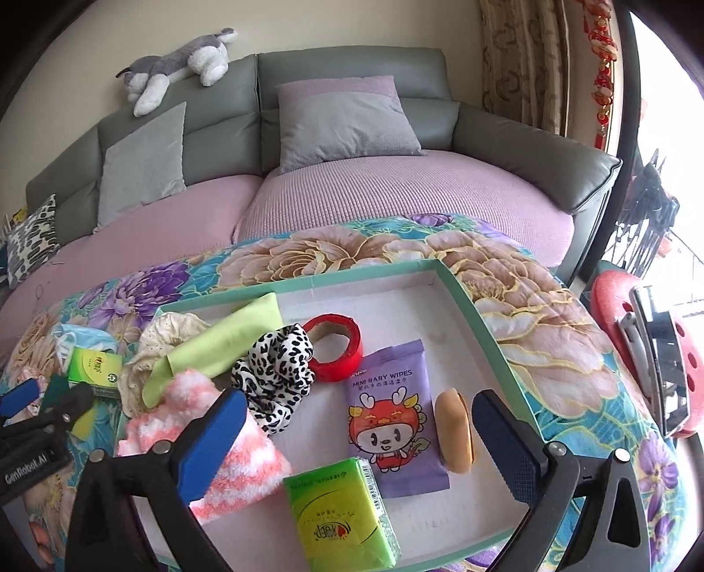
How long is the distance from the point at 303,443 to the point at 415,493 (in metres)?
0.08

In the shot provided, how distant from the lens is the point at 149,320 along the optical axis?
0.26 meters

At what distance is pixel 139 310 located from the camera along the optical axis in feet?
0.89

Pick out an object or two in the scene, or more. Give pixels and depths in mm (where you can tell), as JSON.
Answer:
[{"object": "tray", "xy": [479, 325], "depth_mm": 195}, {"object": "grey sofa", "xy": [352, 70]}]

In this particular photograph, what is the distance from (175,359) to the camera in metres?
0.15

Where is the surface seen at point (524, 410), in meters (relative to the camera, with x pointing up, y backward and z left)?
(-0.064, -0.141, -0.108)

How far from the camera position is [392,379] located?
17.0 cm

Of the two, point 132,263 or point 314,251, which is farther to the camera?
point 132,263

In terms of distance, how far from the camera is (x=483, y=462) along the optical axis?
0.466 ft

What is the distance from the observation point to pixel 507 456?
7.1 cm

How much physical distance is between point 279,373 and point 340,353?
0.202 ft

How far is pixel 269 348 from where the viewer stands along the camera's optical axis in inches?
6.55

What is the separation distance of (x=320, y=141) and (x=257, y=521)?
2.520 ft

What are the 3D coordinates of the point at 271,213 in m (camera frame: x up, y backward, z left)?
(0.179, -0.458, 0.156)

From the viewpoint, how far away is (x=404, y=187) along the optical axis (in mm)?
482

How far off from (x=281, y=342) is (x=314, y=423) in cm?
6.0

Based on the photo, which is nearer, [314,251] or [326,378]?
[326,378]

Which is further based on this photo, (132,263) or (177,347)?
(132,263)
